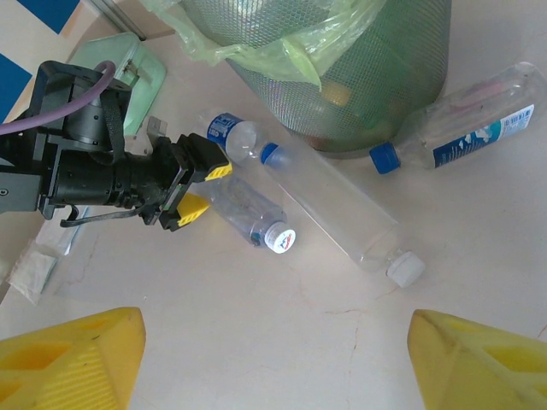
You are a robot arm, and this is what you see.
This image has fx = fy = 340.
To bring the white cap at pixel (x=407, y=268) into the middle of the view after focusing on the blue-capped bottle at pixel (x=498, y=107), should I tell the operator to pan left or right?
Left
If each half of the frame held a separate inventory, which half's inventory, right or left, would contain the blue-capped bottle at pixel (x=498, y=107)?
Right
